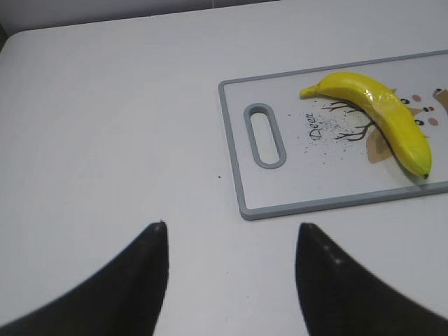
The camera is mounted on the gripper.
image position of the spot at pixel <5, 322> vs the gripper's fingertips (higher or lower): lower
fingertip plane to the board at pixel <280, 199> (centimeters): 24
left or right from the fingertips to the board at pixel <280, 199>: right
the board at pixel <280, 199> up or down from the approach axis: down
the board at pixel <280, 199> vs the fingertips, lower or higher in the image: higher
